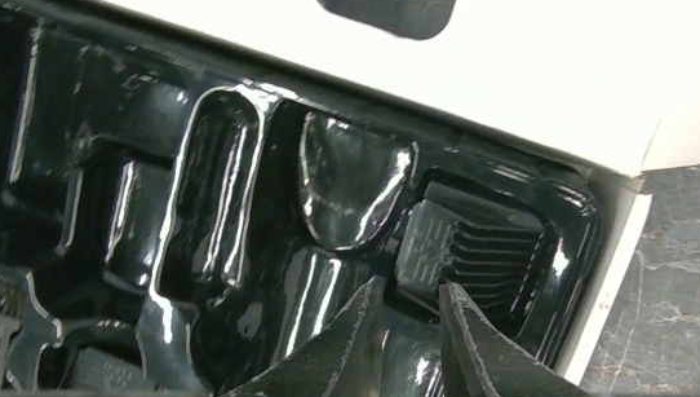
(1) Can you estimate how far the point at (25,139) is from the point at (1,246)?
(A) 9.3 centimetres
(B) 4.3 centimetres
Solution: (B)
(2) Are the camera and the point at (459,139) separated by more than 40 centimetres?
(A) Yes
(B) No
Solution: (B)
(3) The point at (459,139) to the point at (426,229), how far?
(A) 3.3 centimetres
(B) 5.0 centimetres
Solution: (A)
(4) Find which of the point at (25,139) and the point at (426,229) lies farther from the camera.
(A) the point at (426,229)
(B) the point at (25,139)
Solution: (B)
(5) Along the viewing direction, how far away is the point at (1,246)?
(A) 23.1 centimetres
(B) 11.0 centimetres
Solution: (A)
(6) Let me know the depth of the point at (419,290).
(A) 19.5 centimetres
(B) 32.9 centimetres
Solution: (A)
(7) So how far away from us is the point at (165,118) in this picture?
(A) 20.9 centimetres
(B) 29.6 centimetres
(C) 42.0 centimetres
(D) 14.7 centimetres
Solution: (A)
